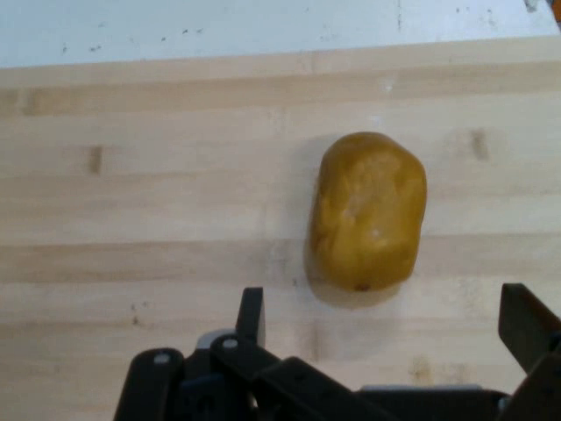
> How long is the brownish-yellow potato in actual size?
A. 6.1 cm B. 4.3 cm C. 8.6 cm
C. 8.6 cm
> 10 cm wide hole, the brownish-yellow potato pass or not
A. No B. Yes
B. Yes
